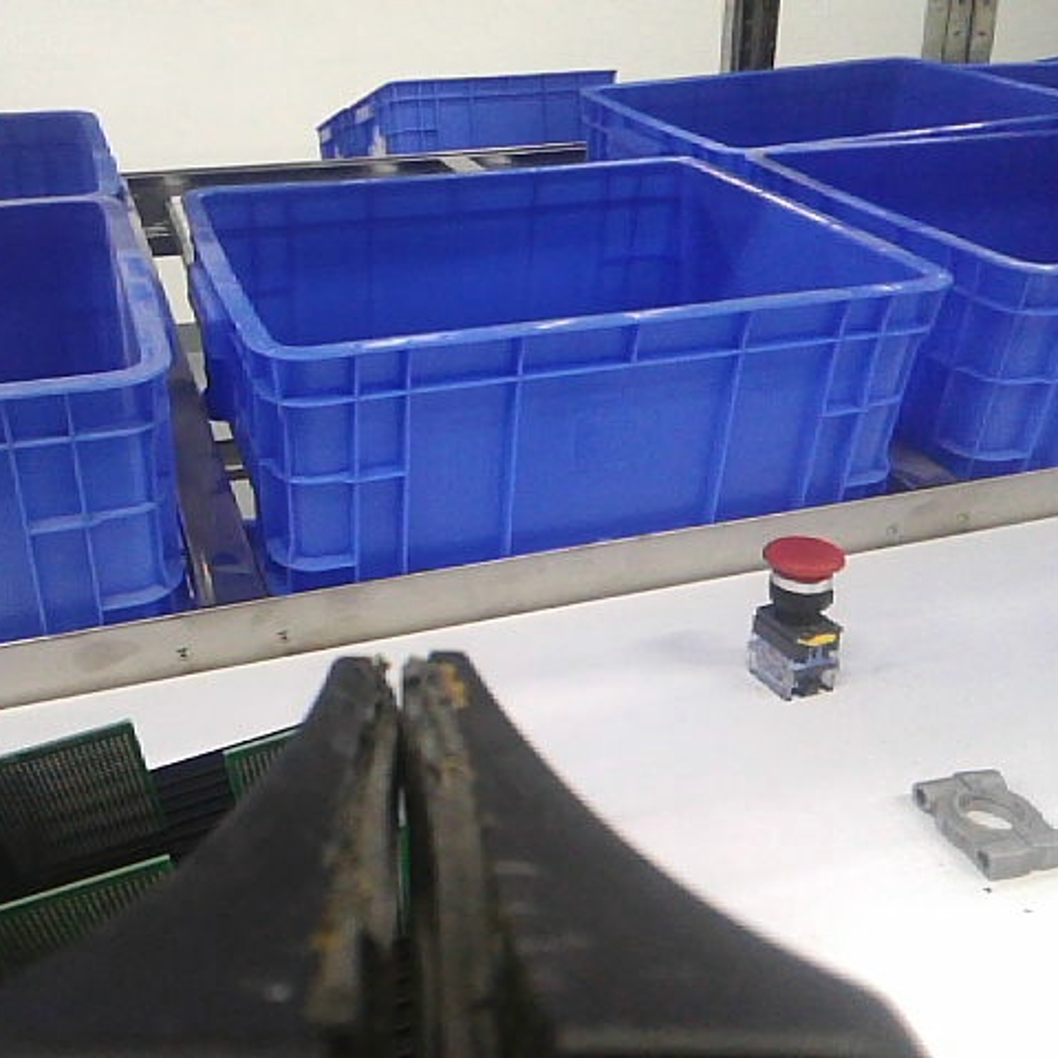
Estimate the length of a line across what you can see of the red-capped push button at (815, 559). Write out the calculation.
True span ≈ 3.8 cm
Endpoints: (768, 559), (845, 559)
Span in pixels = 845 − 768 = 77 px
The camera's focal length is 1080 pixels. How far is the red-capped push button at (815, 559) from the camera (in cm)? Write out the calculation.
Depth = focal length × true span / span in pixels = 1080 × 3.8 / 77 = 53.3 cm
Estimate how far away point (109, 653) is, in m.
0.586
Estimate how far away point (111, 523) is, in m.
0.563
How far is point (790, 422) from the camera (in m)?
0.664
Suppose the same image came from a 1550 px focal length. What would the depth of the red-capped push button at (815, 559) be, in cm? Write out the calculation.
Depth = focal length × true span / span in pixels = 1550 × 3.8 / 77 = 76.5 cm
